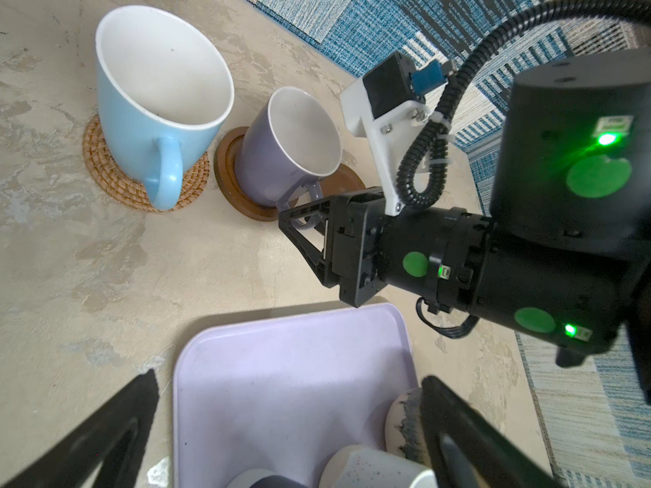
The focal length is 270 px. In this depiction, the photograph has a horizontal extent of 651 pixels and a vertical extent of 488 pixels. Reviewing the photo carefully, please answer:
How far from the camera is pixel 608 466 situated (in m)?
0.607

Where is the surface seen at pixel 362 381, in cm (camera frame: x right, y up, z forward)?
(4.0, -15.3, 33.9)

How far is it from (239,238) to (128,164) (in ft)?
0.397

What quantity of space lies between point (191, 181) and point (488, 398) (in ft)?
1.916

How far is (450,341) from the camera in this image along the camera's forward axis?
1.631 ft

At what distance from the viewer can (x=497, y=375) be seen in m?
0.574

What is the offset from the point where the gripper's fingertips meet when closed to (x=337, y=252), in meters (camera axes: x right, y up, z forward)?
(0.021, 0.043, 0.091)

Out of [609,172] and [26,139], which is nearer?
[609,172]

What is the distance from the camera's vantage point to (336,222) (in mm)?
186

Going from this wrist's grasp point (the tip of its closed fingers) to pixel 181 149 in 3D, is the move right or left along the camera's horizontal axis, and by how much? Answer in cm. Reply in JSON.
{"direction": "left", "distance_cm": 8.2}

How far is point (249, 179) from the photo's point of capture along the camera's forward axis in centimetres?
26.0

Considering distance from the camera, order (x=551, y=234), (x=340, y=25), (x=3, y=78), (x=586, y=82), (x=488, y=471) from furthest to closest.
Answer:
(x=340, y=25), (x=3, y=78), (x=551, y=234), (x=586, y=82), (x=488, y=471)

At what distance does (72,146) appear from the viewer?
19.7 cm

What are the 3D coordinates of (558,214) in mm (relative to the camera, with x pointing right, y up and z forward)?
(91, 11, 122)

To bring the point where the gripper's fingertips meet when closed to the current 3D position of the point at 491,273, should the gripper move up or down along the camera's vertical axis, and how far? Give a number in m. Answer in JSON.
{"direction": "up", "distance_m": 0.034}

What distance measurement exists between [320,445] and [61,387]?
0.750 feet

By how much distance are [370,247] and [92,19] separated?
33.3 cm

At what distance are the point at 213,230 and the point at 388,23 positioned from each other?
0.481 m

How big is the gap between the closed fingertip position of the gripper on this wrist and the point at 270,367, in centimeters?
18.6

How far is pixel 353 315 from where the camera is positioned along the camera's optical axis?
1.172 ft

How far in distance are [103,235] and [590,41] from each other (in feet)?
2.867

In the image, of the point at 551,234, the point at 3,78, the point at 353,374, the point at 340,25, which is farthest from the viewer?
the point at 340,25

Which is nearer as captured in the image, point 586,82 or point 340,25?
point 586,82

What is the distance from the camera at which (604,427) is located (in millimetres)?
616

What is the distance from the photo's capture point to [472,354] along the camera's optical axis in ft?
1.750

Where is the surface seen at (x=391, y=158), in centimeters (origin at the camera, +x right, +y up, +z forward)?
(4.0, 5.1, 17.9)

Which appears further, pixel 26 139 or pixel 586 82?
pixel 26 139
